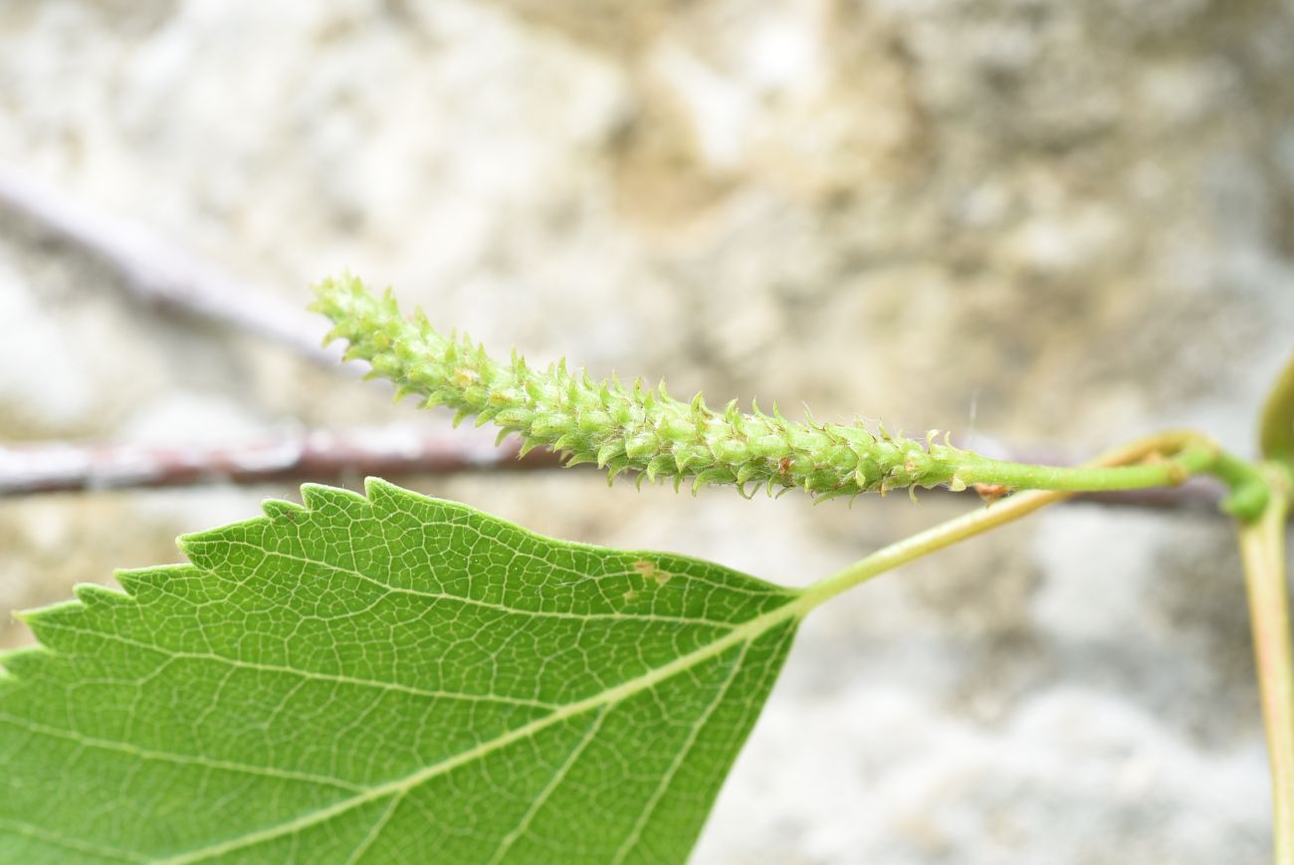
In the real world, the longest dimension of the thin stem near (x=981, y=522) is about 0.014 metres.
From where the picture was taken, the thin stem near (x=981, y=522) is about 0.060 metres away.
